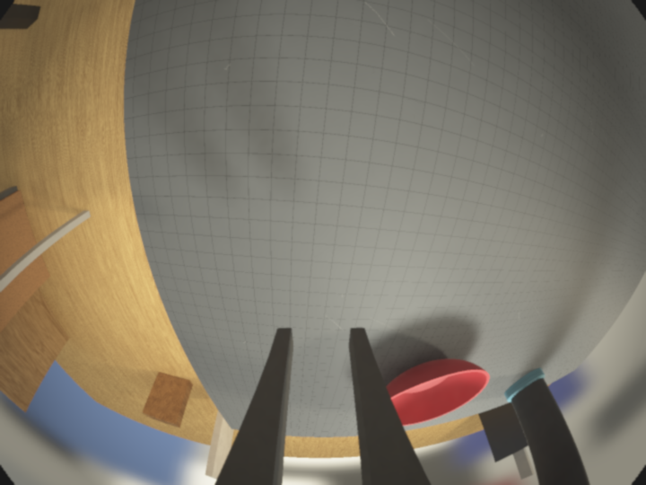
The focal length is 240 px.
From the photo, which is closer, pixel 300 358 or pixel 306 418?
pixel 300 358

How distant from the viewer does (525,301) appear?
17.9cm

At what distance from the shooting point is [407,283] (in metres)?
0.16

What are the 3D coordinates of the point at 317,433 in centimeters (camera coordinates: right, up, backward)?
(-1.0, -31.5, -31.7)

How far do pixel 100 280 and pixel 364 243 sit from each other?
1.69 m

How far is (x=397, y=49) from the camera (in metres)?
0.09

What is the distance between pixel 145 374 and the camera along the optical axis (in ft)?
5.23

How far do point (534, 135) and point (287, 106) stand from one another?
6.08 inches

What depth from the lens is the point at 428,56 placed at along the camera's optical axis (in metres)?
0.09

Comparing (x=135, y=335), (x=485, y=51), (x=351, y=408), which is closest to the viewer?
(x=485, y=51)

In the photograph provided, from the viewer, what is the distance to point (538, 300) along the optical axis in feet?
0.59

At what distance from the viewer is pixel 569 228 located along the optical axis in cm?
13.9

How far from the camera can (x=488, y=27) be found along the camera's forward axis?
0.246 ft

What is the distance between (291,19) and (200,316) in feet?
0.67

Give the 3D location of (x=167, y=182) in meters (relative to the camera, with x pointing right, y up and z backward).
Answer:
(-0.090, 0.035, -0.118)

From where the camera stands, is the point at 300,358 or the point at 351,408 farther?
the point at 351,408

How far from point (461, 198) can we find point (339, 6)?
0.409 feet
